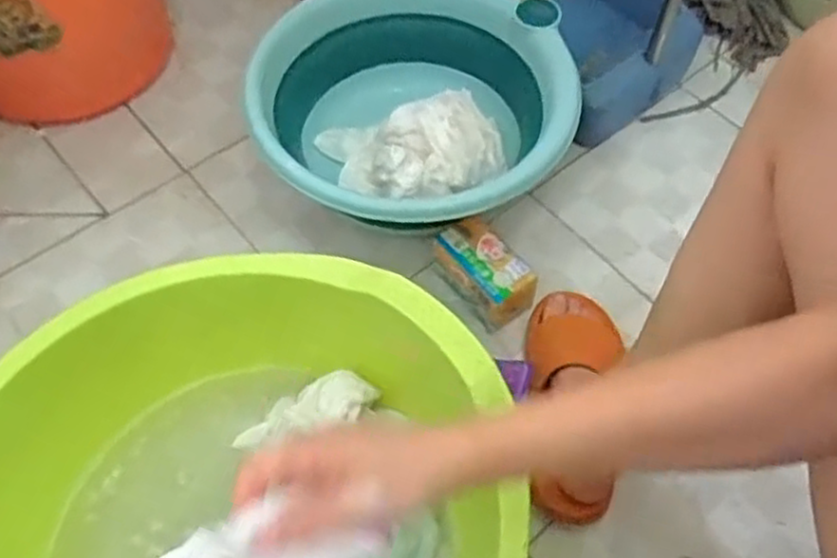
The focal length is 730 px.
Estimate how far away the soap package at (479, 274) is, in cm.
80.4
